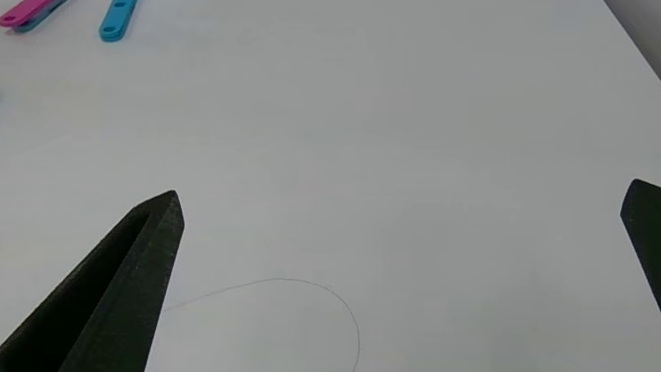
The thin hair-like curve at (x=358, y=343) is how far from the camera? 25.7 cm
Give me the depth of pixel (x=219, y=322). 26.8 cm
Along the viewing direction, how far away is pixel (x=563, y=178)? 35.0 cm
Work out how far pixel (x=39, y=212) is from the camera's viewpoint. 33.0 cm
